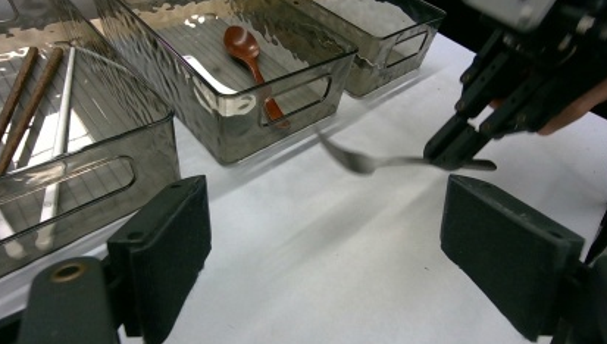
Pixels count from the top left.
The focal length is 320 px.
<question>Is it the case that pixel <428, 11> is closer to the camera than pixel <573, 30>? Reply YES or NO.</question>
<answer>NO.</answer>
<question>Roughly how far is pixel <66, 86> from pixel <366, 174> in the actual scene? Give it in centimetres. Just the number.</question>
<answer>29.8</answer>
<question>So how far away from us is pixel <66, 86> in this picture? Give it in centimetres. Just the number.</question>
<answer>30.1</answer>
<question>Tell me the distance between the camera and pixel <366, 174>. Give it in centimetres. Just the number.</question>
<answer>29.7</answer>
<question>What is the direct line distance between pixel <573, 30> and pixel <309, 125>? Give it in centimetres. Just the number.</question>
<answer>21.4</answer>
<question>Pixel <309, 125> and pixel <485, 237>: which one is nearer to the camera?</question>
<answer>pixel <485, 237></answer>
<question>Estimate the camera's range to pixel <135, 206>. Give it in centimetres. Just the number.</question>
<answer>23.1</answer>
<question>dist pixel <135, 206> to pixel <485, 237>? Give it in centimetres. Just the number.</question>
<answer>22.6</answer>
